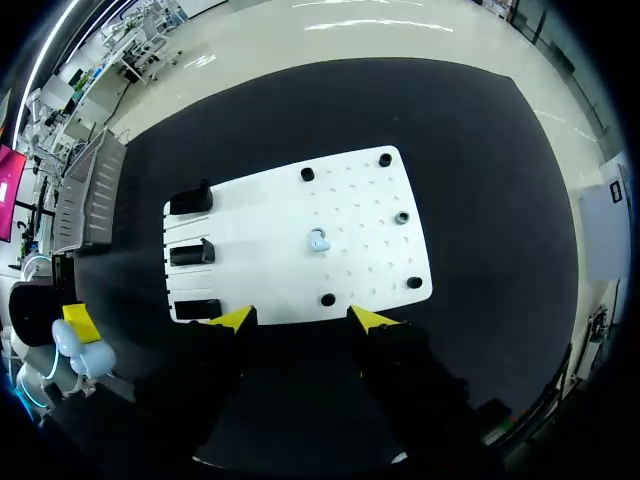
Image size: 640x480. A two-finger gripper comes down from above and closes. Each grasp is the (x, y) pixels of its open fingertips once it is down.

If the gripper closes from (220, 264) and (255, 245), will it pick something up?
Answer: No

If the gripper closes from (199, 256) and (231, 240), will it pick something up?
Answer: Yes

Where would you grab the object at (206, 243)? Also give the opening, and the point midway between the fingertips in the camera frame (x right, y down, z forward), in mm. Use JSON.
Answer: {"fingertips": [[198, 251], [231, 255]], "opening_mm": 44, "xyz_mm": [-98, 20, 205]}

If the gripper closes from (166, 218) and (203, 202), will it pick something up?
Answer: No

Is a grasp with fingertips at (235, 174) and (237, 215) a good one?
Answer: No

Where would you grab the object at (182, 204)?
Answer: [[196, 223], [198, 185]]

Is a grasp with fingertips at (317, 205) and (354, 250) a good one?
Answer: No

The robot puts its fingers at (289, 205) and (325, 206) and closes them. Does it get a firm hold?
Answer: No

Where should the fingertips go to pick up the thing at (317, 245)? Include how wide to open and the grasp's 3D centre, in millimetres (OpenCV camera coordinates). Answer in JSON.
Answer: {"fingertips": [[302, 240], [339, 238]], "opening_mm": 35, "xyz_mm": [11, 6, 194]}

